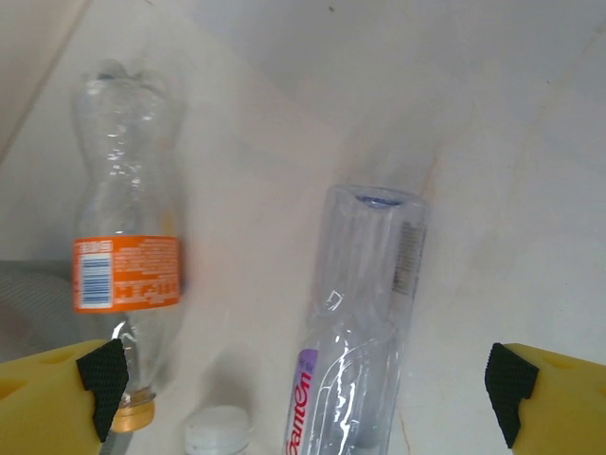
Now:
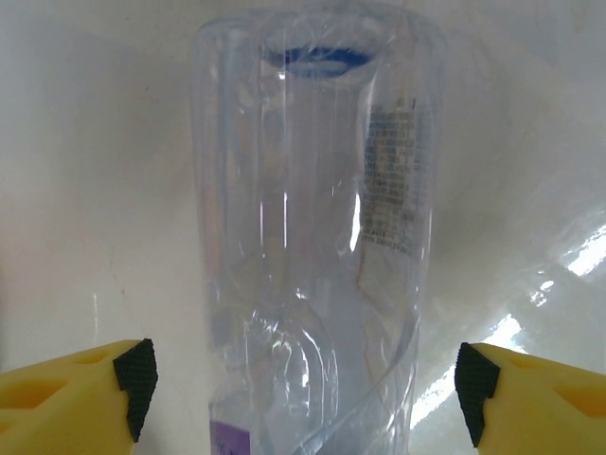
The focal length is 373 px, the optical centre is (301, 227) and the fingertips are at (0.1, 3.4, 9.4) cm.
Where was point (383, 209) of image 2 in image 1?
[403, 274]
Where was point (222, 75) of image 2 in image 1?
[335, 204]
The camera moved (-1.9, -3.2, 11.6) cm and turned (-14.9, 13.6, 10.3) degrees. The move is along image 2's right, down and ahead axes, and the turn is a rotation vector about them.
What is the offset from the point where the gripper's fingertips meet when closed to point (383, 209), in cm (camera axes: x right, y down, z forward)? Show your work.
In image 1: (403, 274)
Lens distortion: small
Without the rotation = (403, 274) rotated by (14.9, -13.6, -10.3) degrees = (310, 166)
Shift in x = 310 - 383 = -73 px
Pixels from centre = 310 - 301 = 9 px
Depth = (focal length * move right - pixels from centre * move ahead) / shift = (373 * (-1.9) - 9 * 11.6) / (-73) = (-708.7 - 104.4) / (-73) = -813.1 / (-73) = 11.1 cm
Right of the camera = (x - centre x) * depth / focal length = (383 - 301) * 11.1 / 373 = 2.4 cm
Down from the camera = (y - centre y) * depth / focal length = (209 - 227) * 11.1 / 373 = -0.5 cm
From the fingertips = (right, down, depth) - fingertips = (2.4, -0.5, 11.1) - (0.1, 3.4, 9.4) = (2.3, -3.9, 1.7) cm
Is that point where the fingertips would close? no
